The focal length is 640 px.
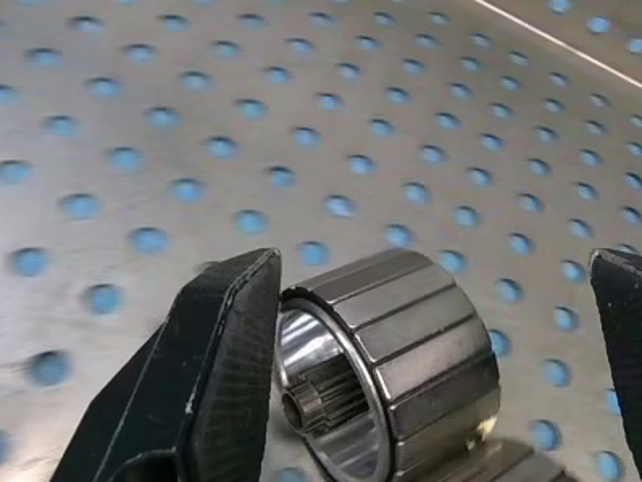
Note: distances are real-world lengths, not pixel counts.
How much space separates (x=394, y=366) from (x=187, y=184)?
0.239ft

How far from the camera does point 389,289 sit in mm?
101

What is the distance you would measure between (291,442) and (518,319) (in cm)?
6.1

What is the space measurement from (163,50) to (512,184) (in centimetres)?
9.8

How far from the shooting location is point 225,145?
15.3 centimetres

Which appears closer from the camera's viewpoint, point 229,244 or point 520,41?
point 229,244

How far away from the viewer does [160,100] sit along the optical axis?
6.03 inches

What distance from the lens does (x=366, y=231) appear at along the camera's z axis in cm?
14.9

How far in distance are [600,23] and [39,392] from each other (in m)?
0.201

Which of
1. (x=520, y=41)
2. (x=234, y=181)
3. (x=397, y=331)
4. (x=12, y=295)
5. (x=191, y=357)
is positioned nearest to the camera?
(x=191, y=357)

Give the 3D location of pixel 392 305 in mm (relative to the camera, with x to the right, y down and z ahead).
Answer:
(11, 10, 98)

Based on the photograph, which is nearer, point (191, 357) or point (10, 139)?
point (191, 357)

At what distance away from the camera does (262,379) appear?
9.8cm

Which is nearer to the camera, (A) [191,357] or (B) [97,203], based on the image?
(A) [191,357]

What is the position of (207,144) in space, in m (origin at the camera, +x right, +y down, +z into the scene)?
(-0.026, -0.023, 0.151)

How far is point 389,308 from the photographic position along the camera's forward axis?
0.098 meters

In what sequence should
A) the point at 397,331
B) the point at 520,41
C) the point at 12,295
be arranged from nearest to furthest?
the point at 397,331, the point at 12,295, the point at 520,41

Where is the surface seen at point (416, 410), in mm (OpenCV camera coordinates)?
(14, 25, 93)

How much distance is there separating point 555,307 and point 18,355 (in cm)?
11.6

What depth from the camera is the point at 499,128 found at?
0.181m

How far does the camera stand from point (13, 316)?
0.389ft

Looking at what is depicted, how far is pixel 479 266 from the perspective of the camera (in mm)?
153

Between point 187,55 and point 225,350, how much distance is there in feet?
0.359
